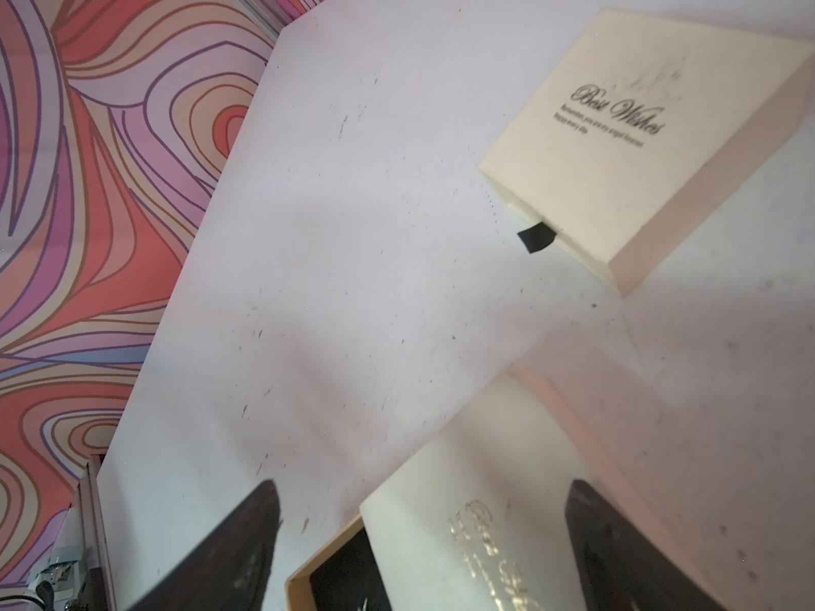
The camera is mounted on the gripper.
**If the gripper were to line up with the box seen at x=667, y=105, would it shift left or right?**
right

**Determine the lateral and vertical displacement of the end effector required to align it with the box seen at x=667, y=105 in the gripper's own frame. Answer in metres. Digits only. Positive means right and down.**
(0.086, -0.093)

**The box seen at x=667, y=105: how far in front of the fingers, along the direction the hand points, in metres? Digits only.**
0.075

